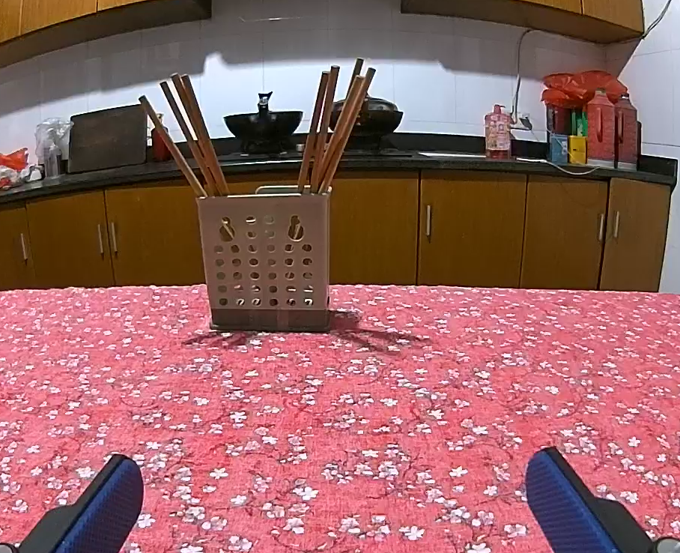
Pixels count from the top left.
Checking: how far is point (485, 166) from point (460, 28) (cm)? That's roughly 87.5 cm.
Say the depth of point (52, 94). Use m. It's roughly 1.877 m from the lens.
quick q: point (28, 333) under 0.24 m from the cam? no
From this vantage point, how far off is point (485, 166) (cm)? About 155.7 cm from the camera.
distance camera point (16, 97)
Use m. Somewhere near 1.853 m.
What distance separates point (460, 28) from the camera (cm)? Estimated at 192.4 cm.
